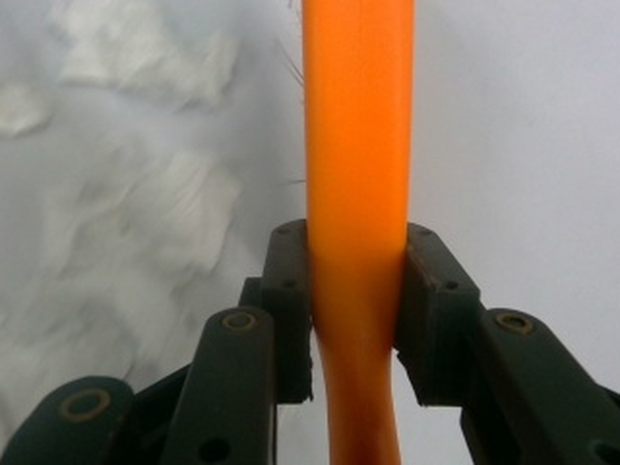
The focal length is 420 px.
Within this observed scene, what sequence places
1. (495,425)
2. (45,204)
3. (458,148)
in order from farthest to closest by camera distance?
(458,148)
(45,204)
(495,425)

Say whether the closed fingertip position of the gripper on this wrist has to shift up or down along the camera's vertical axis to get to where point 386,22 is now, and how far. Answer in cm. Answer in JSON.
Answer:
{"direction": "up", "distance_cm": 4.5}

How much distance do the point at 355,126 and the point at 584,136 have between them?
0.199 m

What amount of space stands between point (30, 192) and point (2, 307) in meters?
0.052

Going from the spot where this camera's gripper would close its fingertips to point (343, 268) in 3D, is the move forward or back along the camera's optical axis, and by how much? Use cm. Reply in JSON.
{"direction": "back", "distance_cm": 2.4}

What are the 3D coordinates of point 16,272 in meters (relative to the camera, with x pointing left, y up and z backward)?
(0.130, -0.018, -0.186)

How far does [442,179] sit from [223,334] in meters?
0.168

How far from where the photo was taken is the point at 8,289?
7.30 inches

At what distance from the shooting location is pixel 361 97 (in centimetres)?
8.0

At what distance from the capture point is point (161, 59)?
193 millimetres

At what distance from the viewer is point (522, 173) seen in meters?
0.217

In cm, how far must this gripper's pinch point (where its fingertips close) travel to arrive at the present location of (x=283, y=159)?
10.0

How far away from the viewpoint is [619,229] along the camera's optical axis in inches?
8.81

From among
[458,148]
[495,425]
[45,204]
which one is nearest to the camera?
[495,425]

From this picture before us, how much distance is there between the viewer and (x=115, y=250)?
0.191 meters

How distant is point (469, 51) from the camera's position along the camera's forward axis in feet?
0.703

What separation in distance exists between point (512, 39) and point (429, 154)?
0.254ft

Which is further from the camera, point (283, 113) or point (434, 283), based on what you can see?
point (283, 113)

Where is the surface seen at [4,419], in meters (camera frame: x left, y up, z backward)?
(0.134, -0.082, -0.184)

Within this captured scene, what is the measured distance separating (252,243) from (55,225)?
0.088m

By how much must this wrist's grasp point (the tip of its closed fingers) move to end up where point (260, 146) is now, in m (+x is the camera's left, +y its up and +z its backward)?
(0.033, 0.047, -0.086)

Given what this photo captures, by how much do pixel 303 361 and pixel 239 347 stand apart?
0.71 inches

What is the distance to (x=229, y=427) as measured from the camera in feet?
0.164

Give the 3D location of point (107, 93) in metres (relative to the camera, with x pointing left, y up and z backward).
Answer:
(0.092, 0.063, -0.192)

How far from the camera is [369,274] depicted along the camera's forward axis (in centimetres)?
8.8

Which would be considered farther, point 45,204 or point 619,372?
point 619,372

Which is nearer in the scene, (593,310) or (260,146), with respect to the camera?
(260,146)
